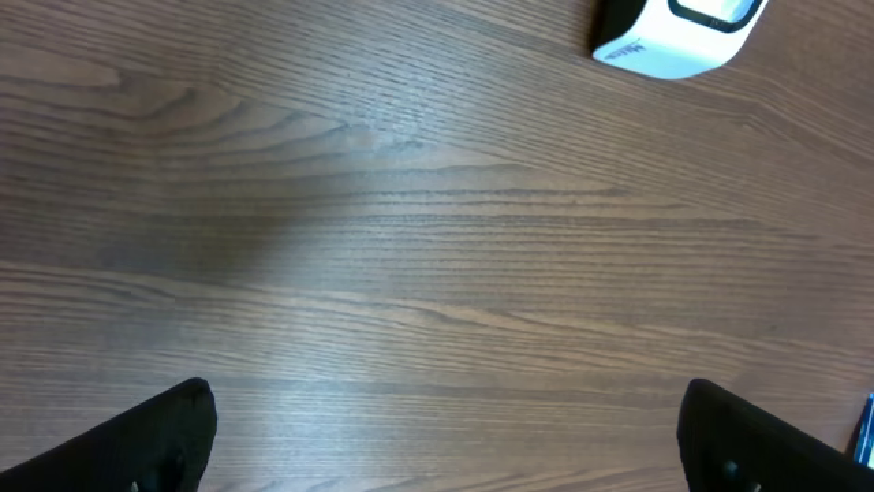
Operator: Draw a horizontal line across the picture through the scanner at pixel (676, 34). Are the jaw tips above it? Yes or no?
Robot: no
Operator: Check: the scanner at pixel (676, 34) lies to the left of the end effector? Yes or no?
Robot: no
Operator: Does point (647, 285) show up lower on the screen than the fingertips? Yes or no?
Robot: no
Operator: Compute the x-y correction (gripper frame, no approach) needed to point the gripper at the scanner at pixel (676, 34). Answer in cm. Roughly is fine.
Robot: right: 16 cm, up: 7 cm
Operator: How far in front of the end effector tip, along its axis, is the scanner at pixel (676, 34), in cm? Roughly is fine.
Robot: 25 cm
